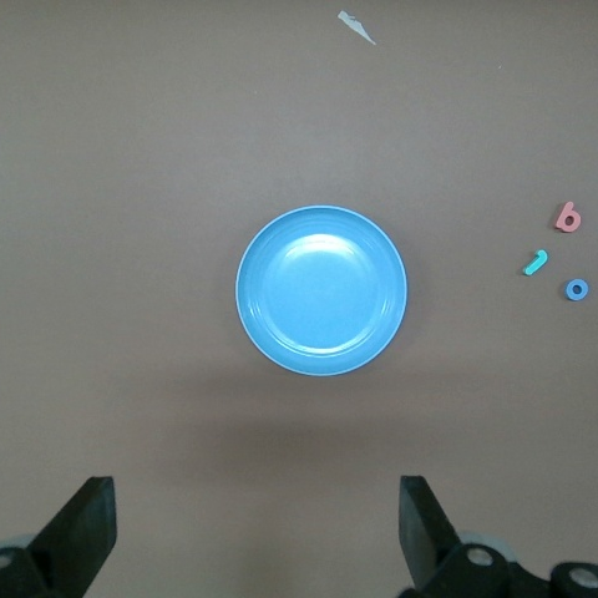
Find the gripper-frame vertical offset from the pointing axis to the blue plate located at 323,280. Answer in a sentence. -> The up/down offset of the blue plate located at 323,280 from the tool axis, in gripper coordinates, is 2.1 inches up.
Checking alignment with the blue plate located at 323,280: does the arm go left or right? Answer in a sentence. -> Horizontally, the blue plate located at 323,280 is offset from the gripper to the right.
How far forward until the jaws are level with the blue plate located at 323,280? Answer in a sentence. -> The fingertips would draw even with the blue plate located at 323,280 after a forward move of 16.3 inches.
